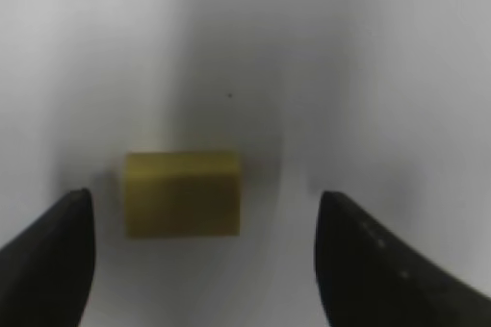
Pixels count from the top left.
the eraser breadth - 1.2 inches.
